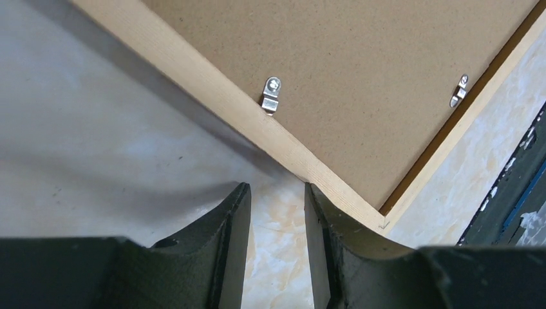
The straight-line distance between the gripper tips and the small metal clip seen at (272, 88) is 0.05 metres.
